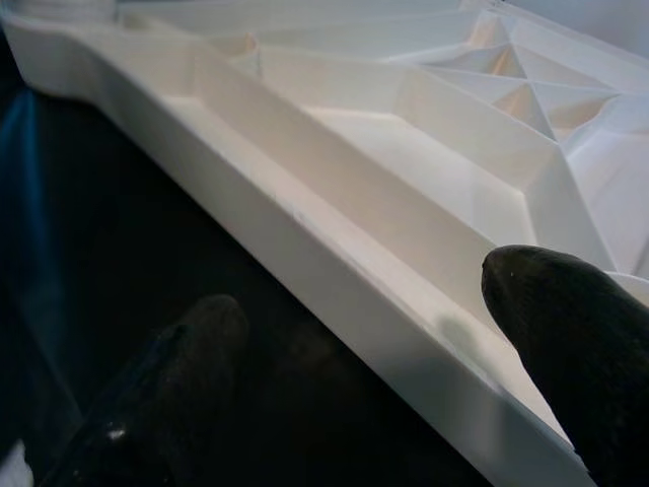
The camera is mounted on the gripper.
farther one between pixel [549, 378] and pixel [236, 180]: pixel [236, 180]
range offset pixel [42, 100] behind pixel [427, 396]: 0.08 metres
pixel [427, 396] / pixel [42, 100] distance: 0.22 metres
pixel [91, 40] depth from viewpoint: 0.17 metres
